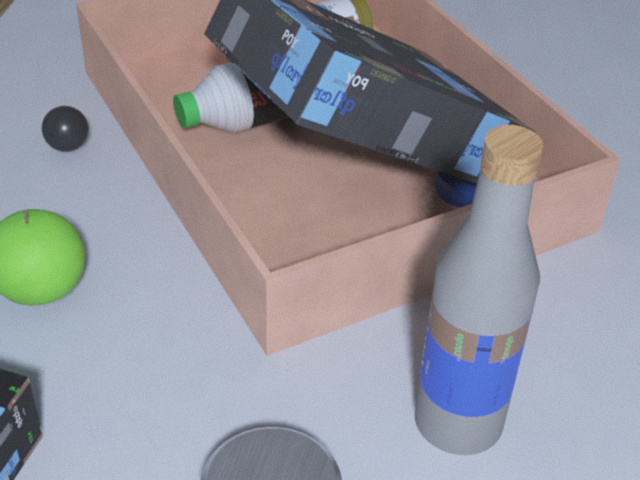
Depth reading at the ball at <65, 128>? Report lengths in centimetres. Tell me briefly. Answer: 85.5 centimeters.
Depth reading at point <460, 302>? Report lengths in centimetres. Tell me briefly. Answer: 57.3 centimeters.
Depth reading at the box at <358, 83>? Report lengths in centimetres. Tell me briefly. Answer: 68.9 centimeters.
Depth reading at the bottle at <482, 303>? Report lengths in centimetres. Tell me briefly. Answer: 56.7 centimeters.
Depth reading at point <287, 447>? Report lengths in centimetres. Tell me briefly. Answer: 61.8 centimeters.
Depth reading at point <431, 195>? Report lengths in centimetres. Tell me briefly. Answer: 85.0 centimeters.
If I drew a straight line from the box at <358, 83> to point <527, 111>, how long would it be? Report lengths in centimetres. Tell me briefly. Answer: About 22.3 centimeters.
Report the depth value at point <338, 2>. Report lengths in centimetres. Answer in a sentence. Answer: It's roughly 96.0 centimeters from the lens.
